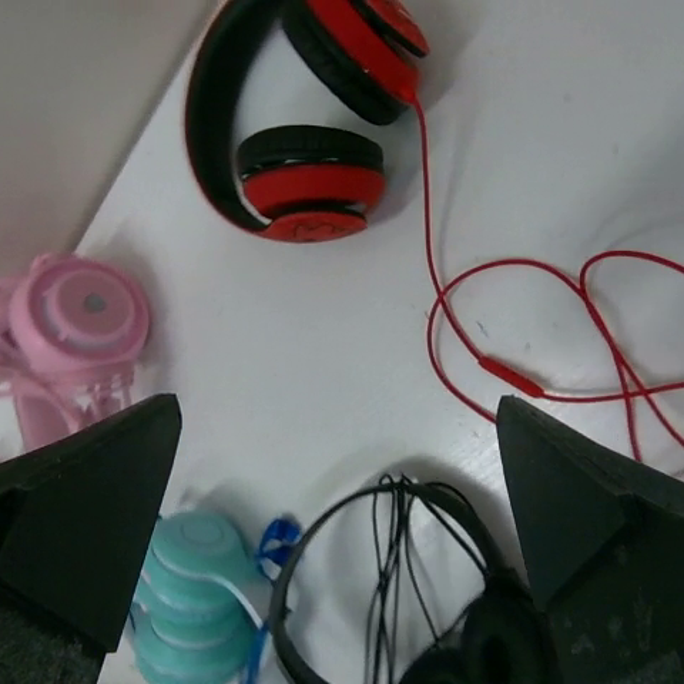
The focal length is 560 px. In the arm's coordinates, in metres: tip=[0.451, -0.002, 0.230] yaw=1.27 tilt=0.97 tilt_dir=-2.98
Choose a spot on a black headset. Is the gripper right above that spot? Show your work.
Black headset: at (505, 644)
Going straight down, the gripper lands at: (545, 359)
Offset right in the image ≈ -0.008 m
Offset up in the image ≈ -0.155 m
Image right, in the arm's axes = (cos(yaw), sin(yaw)) = (cos(1.27), sin(1.27)) = (0.296, 0.955)
Image up, in the arm's axes = (-sin(yaw), cos(yaw)) = (-0.955, 0.296)
Move = offset right × image right + offset up × image up = -0.008 × (0.296, 0.955) + (-0.155) × (-0.955, 0.296) = (0.146, -0.054) m
Goal = tip + move = (0.451, -0.002) + (0.146, -0.054) = (0.597, -0.056) m
Distance to move = √(0.146² + (-0.054)²) = 0.156 m
Lined up (within 0.02 m)? 0.156 ≥ 0.02, so no
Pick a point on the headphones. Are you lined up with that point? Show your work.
Headphones: at (57, 331)
Going straight down, the gripper lands at: (545, 359)
Offset right in the image ≈ -0.335 m
Offset up in the image ≈ 0.011 m
Image right, in the arm's axes = (cos(yaw), sin(yaw)) = (cos(1.27), sin(1.27)) = (0.296, 0.955)
Image up, in the arm's axes = (-sin(yaw), cos(yaw)) = (-0.955, 0.296)
Move = offset right × image right + offset up × image up = -0.335 × (0.296, 0.955) + 0.011 × (-0.955, 0.296) = (-0.110, -0.317) m
Goal = tip + move = (0.451, -0.002) + (-0.110, -0.317) = (0.341, -0.319) m
Distance to move = √((-0.110)² + (-0.317)²) = 0.336 m
Lined up (within 0.02 m)? 0.336 ≥ 0.02, so no
